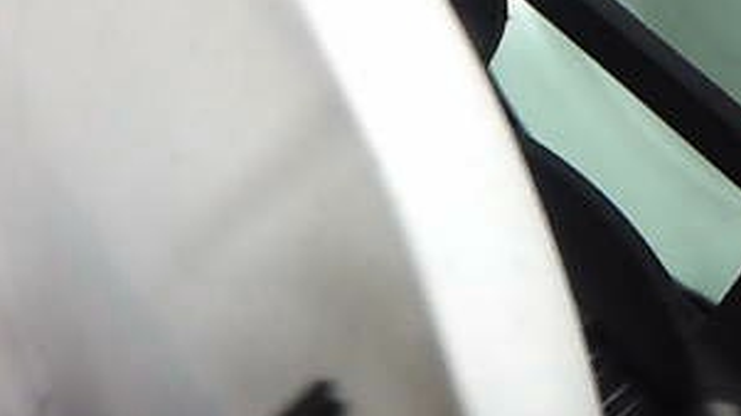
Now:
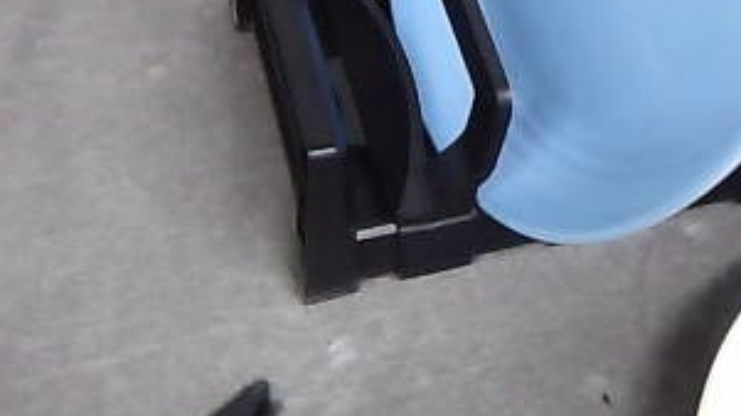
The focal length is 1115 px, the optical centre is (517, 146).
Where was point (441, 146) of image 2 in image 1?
out of view
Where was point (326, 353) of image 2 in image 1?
out of view
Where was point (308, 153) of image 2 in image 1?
out of view
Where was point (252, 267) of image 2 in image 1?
out of view
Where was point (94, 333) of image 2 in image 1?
out of view
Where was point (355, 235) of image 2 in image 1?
out of view
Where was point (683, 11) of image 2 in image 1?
out of view
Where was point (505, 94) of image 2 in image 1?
out of view
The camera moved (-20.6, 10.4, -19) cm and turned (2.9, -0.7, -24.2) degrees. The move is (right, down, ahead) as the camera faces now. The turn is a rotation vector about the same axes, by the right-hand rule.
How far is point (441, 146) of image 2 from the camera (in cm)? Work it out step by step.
Match in image 1: out of view, so can't triangulate
Estimated depth ~ 35.0 cm
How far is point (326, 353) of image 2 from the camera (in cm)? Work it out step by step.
Match in image 1: out of view, so can't triangulate
Estimated depth ~ 33.1 cm
